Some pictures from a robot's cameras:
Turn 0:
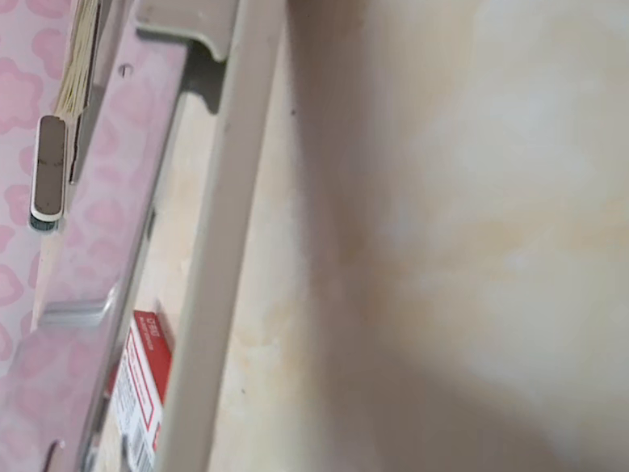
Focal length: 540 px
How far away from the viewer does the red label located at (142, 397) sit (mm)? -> 175 mm.
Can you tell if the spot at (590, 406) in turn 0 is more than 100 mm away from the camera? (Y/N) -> N.
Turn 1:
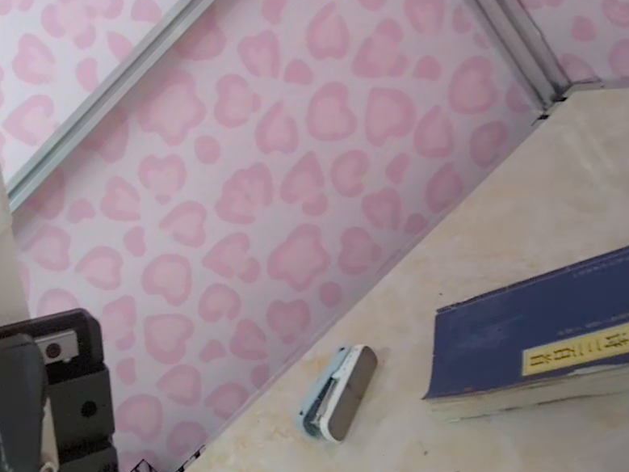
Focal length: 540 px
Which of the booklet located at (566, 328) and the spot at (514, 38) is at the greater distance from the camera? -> The spot at (514, 38).
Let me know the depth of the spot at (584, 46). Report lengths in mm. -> 786 mm.
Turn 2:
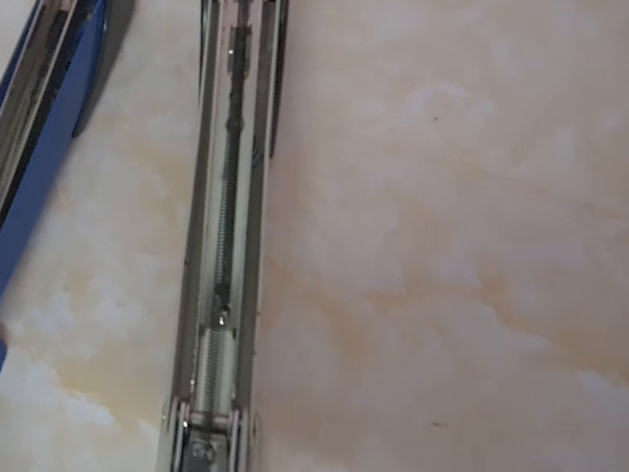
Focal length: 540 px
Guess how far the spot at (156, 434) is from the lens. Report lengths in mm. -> 165 mm.
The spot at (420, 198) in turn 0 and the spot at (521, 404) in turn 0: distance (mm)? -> 32 mm.
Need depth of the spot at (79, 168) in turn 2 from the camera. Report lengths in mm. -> 182 mm.
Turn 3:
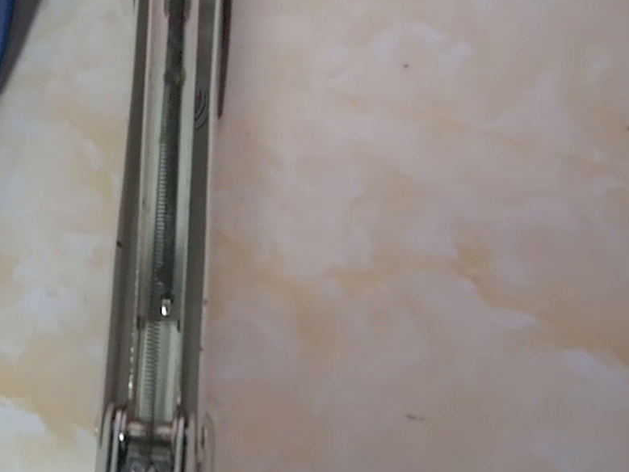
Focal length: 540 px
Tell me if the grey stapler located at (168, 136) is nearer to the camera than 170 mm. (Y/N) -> Y.
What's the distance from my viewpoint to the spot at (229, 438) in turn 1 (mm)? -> 681 mm.
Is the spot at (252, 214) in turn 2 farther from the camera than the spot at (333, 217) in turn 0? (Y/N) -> Y.
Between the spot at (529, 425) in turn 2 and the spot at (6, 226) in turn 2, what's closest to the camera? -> The spot at (6, 226) in turn 2.
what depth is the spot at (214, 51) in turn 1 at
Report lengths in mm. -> 699 mm.
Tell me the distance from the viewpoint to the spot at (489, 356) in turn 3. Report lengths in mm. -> 157 mm.
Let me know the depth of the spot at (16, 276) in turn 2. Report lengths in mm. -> 171 mm.
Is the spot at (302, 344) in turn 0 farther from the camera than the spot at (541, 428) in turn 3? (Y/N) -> N.
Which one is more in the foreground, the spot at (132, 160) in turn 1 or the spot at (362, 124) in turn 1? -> The spot at (132, 160) in turn 1.
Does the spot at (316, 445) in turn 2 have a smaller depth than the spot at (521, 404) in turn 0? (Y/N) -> N.
